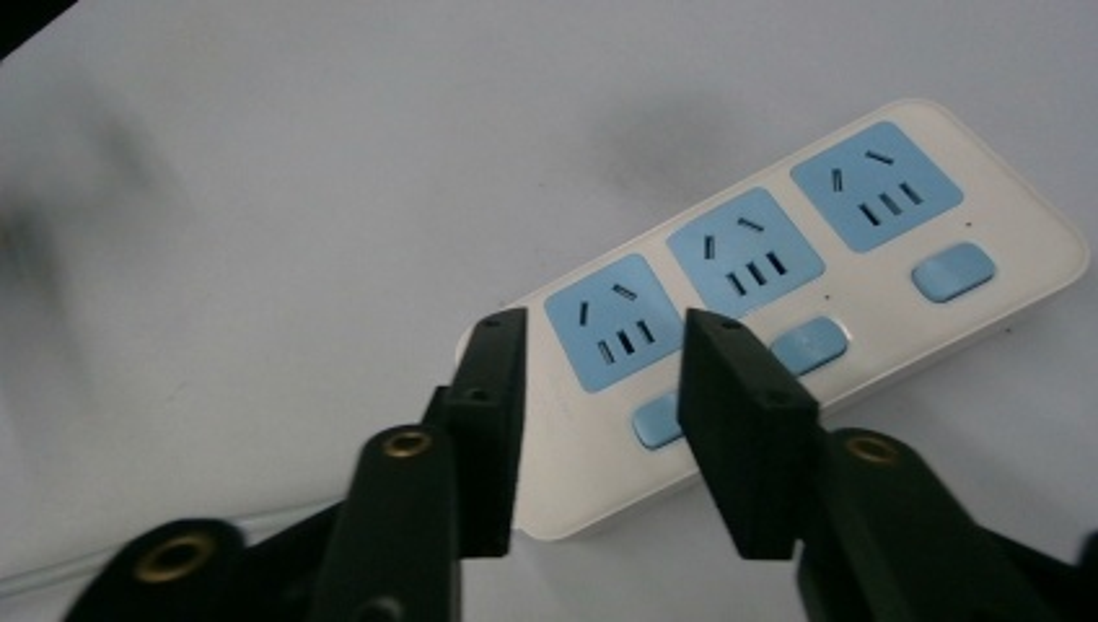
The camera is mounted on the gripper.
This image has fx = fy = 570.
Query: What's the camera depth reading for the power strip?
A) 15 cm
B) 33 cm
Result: A
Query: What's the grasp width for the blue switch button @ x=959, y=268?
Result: 1 cm.
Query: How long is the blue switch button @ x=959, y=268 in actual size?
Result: 2 cm.
